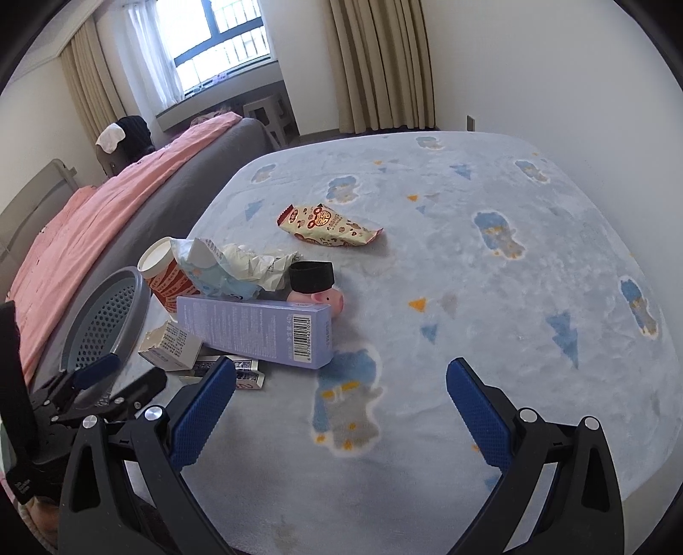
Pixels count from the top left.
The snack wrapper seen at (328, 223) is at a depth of 28.0 centimeters.
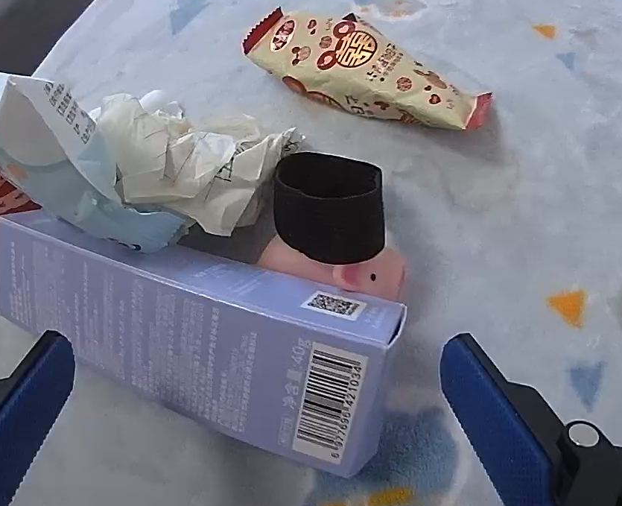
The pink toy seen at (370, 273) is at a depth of 13.7 centimeters.
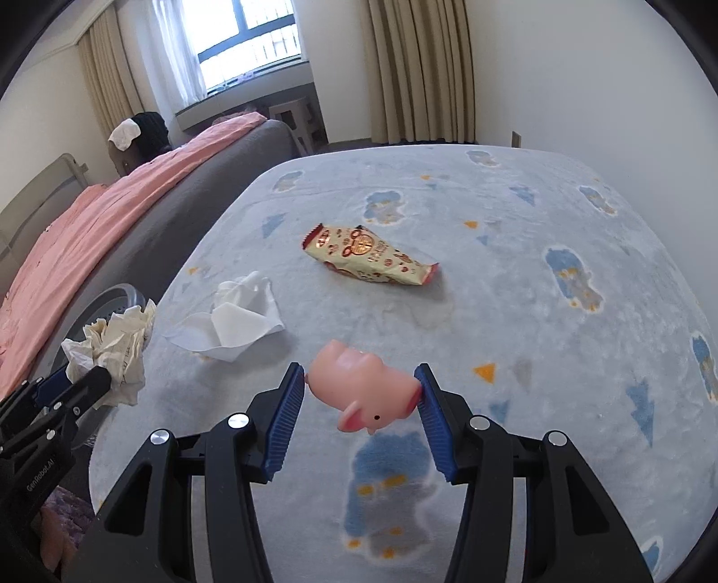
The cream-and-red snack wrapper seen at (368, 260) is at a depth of 22.4 centimeters.
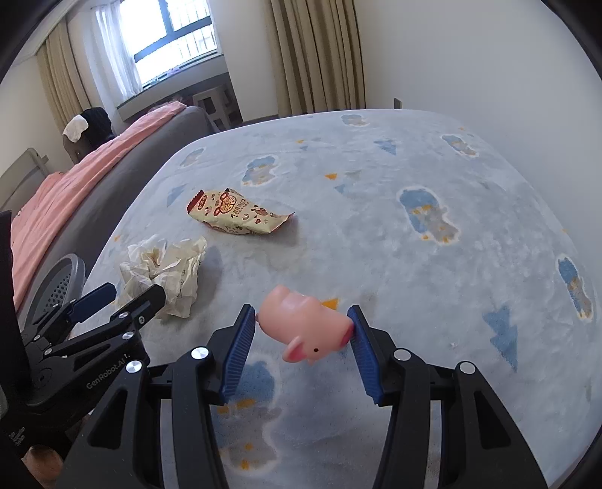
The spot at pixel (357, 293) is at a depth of 16.8 centimeters.
